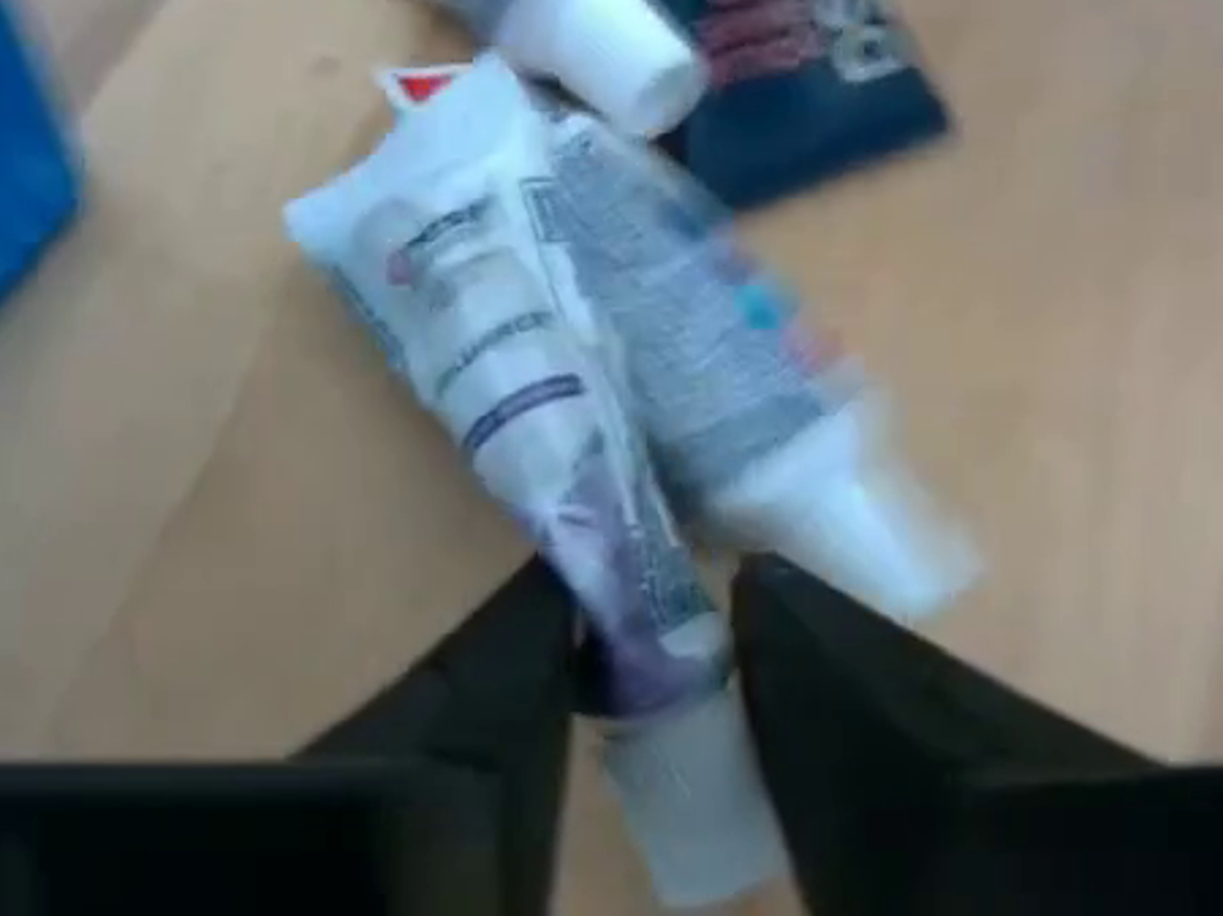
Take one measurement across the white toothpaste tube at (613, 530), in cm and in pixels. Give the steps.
True size ≈ 9.3 cm
Opposite edges: (392, 134), (773, 817)
Apparent size = √((773 − 392)² + (817 − 134)²) = 782 px
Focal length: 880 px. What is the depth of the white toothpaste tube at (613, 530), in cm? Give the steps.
Distance = focal length × true size ÷ apparent size = 880 × 9.3 ÷ 782 = 10.5 cm
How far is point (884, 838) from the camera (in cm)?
6.6
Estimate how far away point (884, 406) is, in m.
0.128
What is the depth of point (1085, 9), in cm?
15.3
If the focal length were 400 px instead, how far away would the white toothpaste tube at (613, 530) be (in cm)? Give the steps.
Distance = focal length × true size ÷ apparent size = 400 × 9.3 ÷ 782 = 4.8 cm
